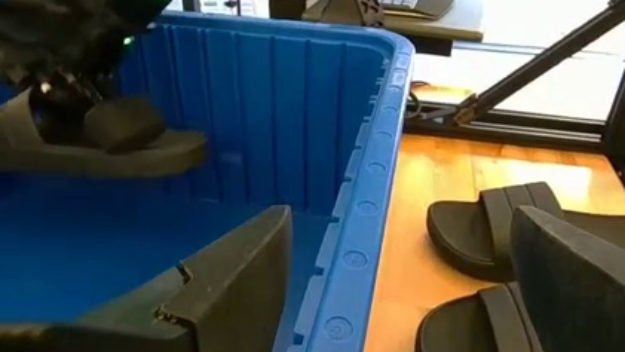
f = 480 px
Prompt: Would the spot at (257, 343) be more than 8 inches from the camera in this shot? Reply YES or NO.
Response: NO

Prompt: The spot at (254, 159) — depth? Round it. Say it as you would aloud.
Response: sixteen inches

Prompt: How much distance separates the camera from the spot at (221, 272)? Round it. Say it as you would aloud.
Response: three inches

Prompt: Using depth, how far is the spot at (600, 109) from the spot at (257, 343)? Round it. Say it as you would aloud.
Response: twenty-eight inches

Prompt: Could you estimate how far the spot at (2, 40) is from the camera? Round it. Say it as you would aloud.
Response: twelve inches

